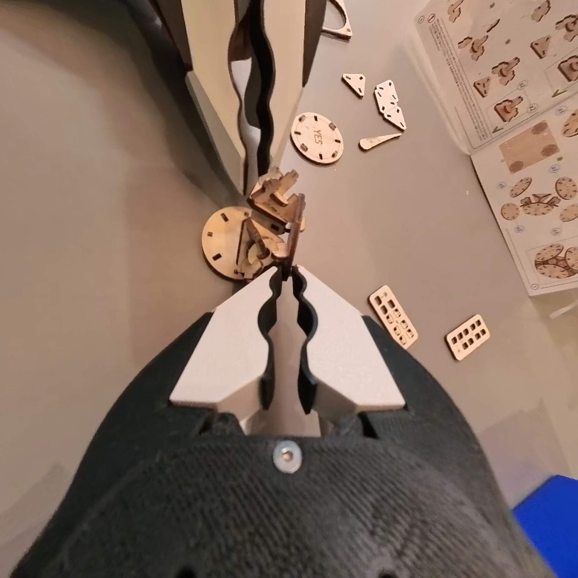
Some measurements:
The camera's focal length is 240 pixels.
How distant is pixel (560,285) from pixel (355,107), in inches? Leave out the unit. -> 11.3
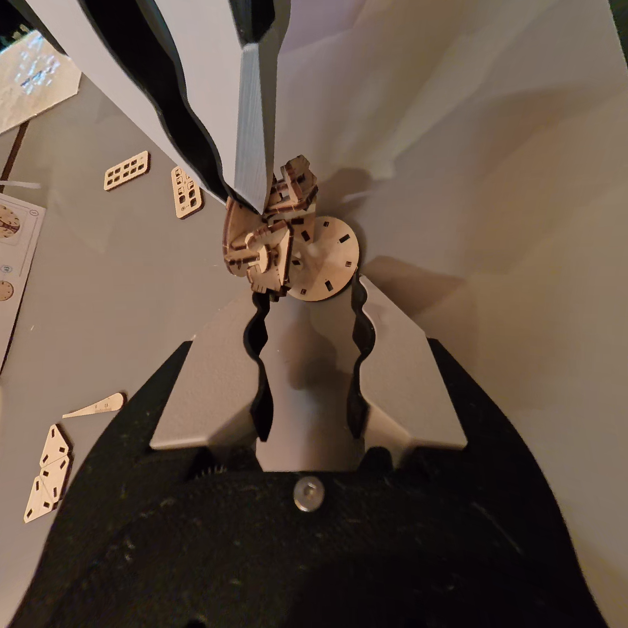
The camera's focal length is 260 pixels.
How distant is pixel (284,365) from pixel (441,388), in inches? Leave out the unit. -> 3.8
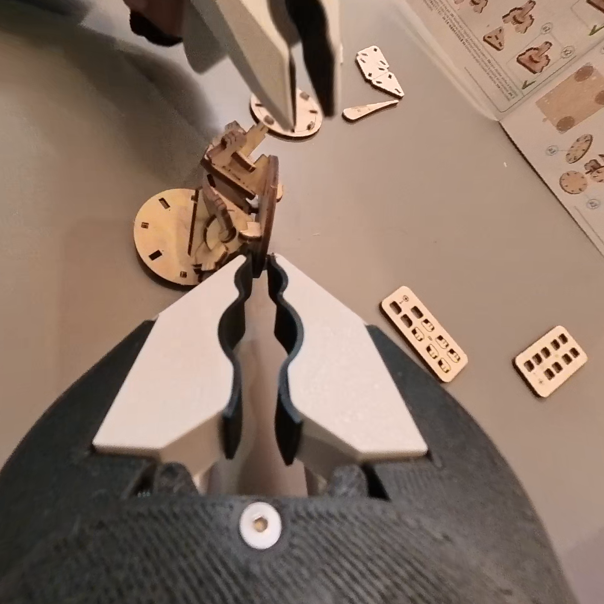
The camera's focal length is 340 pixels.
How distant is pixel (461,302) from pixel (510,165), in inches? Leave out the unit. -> 6.3
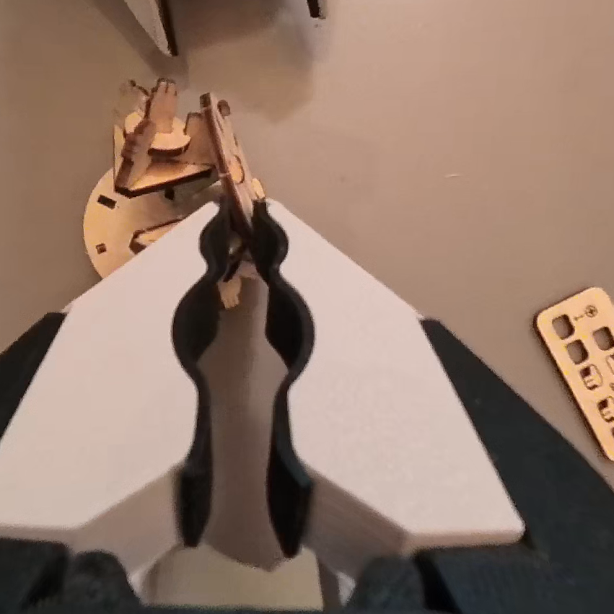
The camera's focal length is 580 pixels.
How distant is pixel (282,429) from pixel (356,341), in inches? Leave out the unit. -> 0.8
